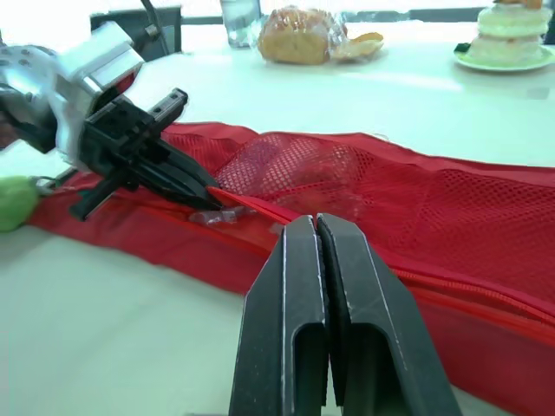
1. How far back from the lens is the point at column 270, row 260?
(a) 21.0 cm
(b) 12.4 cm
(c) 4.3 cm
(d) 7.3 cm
(d)
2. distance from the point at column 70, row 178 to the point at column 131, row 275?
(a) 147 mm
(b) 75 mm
(a)
